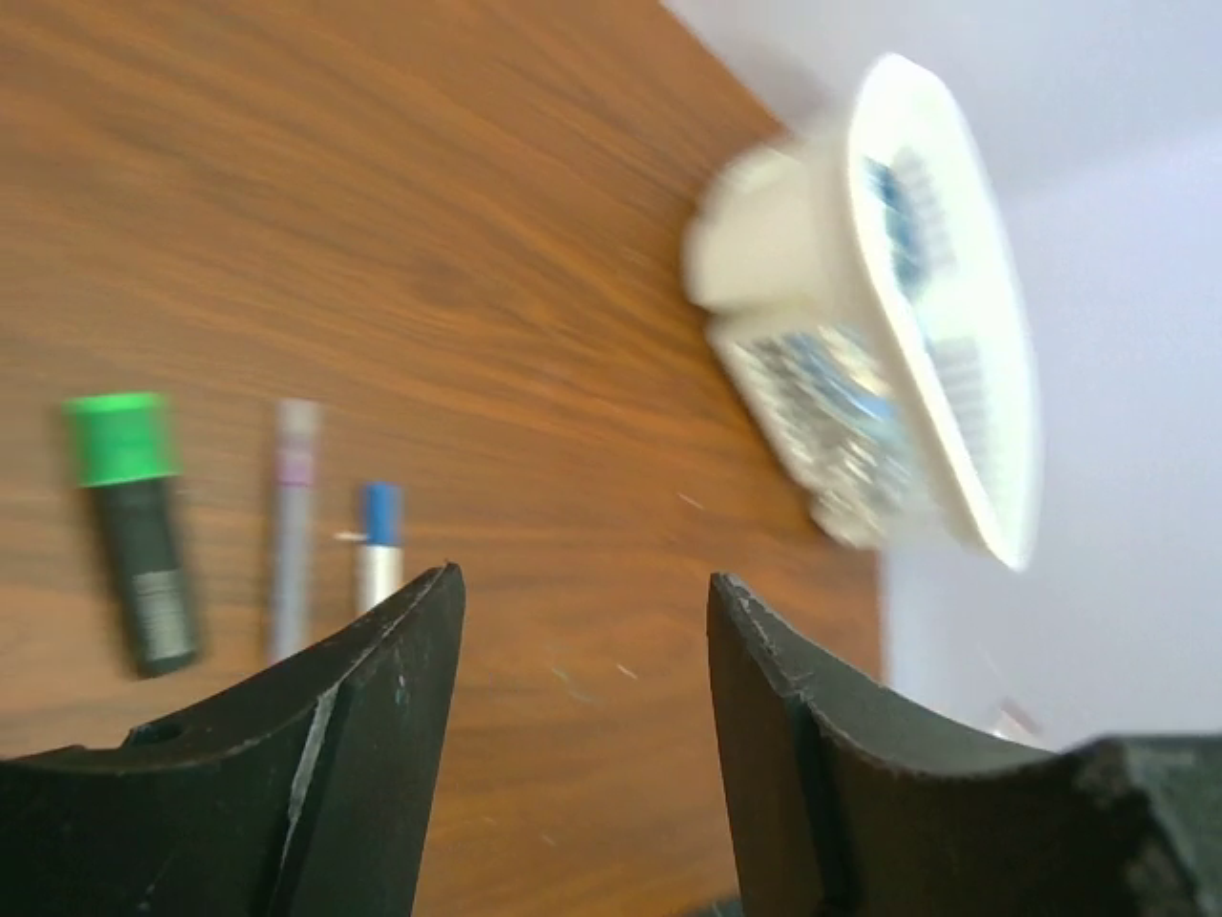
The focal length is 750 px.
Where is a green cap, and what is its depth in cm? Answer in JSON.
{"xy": [121, 430], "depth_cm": 26.7}
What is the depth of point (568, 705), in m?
0.44
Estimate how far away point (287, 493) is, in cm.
31.9
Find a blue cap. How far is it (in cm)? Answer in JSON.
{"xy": [379, 495], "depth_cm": 35.5}
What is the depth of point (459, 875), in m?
0.37
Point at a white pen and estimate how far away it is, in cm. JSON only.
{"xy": [379, 558], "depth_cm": 35.0}
